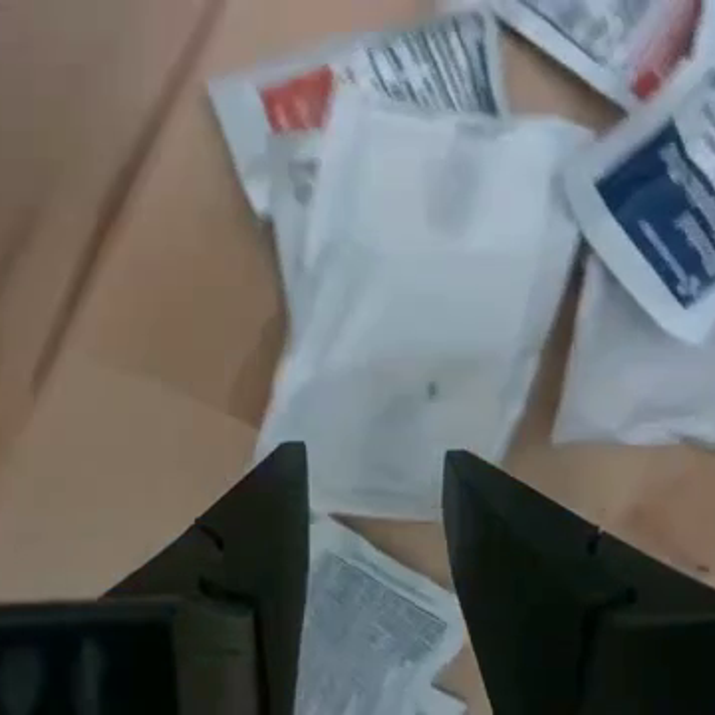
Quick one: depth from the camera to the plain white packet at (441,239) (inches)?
It's 5.0 inches away.

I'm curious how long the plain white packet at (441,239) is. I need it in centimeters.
Probably 8.7 centimeters.

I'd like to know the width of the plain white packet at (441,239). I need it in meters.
roughly 0.053 meters

